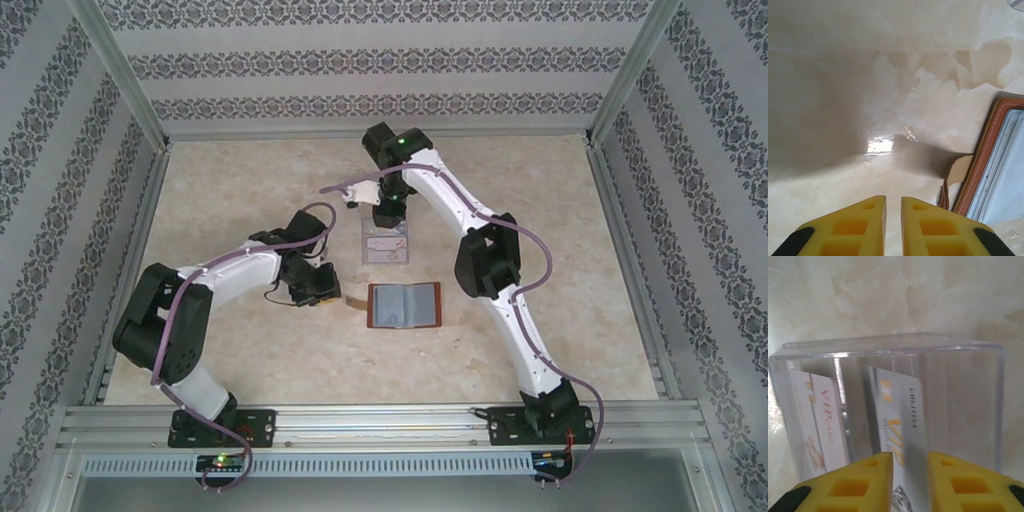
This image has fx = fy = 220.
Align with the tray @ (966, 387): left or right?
right
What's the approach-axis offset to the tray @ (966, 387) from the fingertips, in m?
0.067 meters
